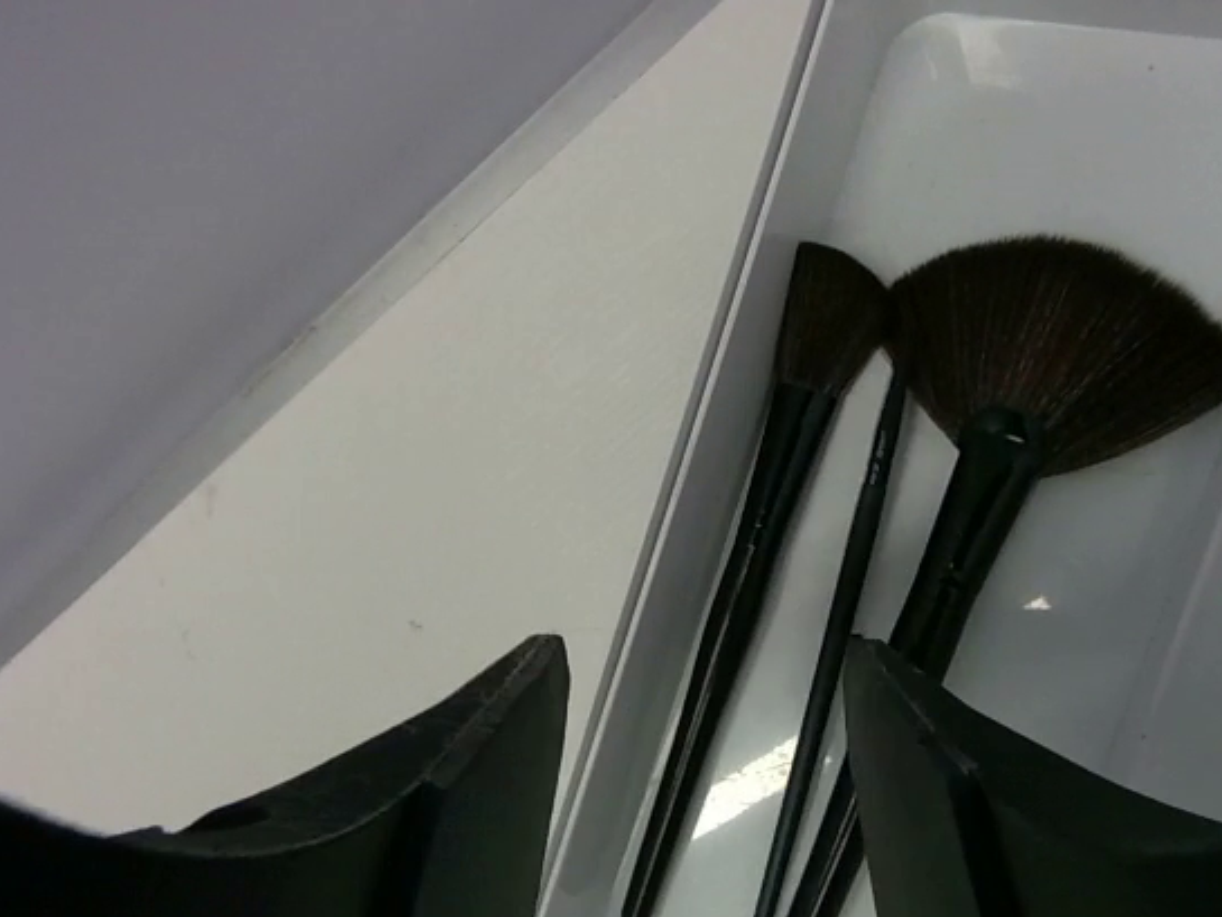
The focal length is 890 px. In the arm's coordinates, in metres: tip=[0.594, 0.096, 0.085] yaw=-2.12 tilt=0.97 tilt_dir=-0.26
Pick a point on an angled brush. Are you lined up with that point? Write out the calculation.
Angled brush: at (767, 561)
Spot straight below the gripper: (817, 636)
Gap right in the image ≈ -0.011 m
Gap up in the image ≈ 0.018 m
Image right, in the arm's axes = (cos(yaw), sin(yaw)) = (cos(-2.12), sin(-2.12)) = (-0.522, -0.853)
Image up, in the arm's axes = (-sin(yaw), cos(yaw)) = (0.853, -0.522)
Move = gap right × image right + gap up × image up = -0.011 × (-0.522, -0.853) + 0.018 × (0.853, -0.522) = (0.021, 0.000) m
New position = tip + move = (0.594, 0.096) + (0.021, 0.000) = (0.615, 0.096) m
Length of the move = √(0.021² + 0.000²) = 0.021 m
Lined up (within 0.02 m)? 0.021 ≥ 0.02, so no
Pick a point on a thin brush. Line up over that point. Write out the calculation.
Thin brush: at (830, 651)
Spot straight below the gripper: (817, 636)
Gap right in the image ≈ 0.003 m
Gap up in the image ≈ -0.004 m
Image right, in the arm's axes = (cos(yaw), sin(yaw)) = (cos(-2.12), sin(-2.12)) = (-0.522, -0.853)
Image up, in the arm's axes = (-sin(yaw), cos(yaw)) = (0.853, -0.522)
Move = gap right × image right + gap up × image up = 0.003 × (-0.522, -0.853) + (-0.004) × (0.853, -0.522) = (-0.005, 0.000) m
New position = tip + move = (0.594, 0.096) + (-0.005, 0.000) = (0.589, 0.096) m
Length of the move = √((-0.005)² + 0.000²) = 0.005 m
Lined up already (within 0.02 m)? 0.005 < 0.02, so yes
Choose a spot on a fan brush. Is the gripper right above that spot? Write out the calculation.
Fan brush: at (1048, 359)
Spot straight below the gripper: (817, 636)
Gap right in the image ≈ 0.053 m
Gap up in the image ≈ 0.059 m
Image right, in the arm's axes = (cos(yaw), sin(yaw)) = (cos(-2.12), sin(-2.12)) = (-0.522, -0.853)
Image up, in the arm's axes = (-sin(yaw), cos(yaw)) = (0.853, -0.522)
Move = gap right × image right + gap up × image up = 0.053 × (-0.522, -0.853) + 0.059 × (0.853, -0.522) = (0.023, -0.076) m
New position = tip + move = (0.594, 0.096) + (0.023, -0.076) = (0.617, 0.020) m
Length of the move = √(0.023² + (-0.076)²) = 0.079 m
Lined up (within 0.02 m)? 0.079 ≥ 0.02, so no
